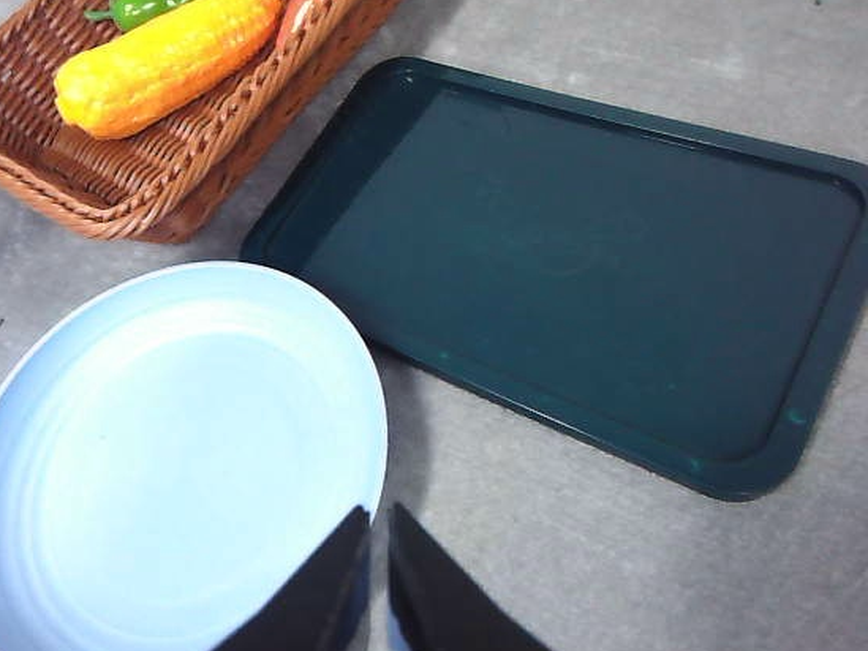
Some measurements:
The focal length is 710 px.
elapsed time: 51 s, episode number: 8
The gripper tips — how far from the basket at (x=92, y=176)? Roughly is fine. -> 35 cm
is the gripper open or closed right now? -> mostly closed
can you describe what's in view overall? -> a dark green-blue tray and a pale blue plate are on or above a grey surface, both with nothing on them. in the top left there's a brown woven basket with a yellow corn cob, something green and a bit of something reddish. dark gripper fingers poke in at the bottom, by the rim of the plate.
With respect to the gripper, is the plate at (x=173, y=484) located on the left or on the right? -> left
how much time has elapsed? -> 51 seconds have elapsed.
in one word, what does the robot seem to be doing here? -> moving
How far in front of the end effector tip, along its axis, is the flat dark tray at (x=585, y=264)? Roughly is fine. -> 21 cm
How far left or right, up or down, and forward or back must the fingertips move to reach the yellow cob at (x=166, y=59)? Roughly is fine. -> 11 cm to the left, 8 cm up, 32 cm forward
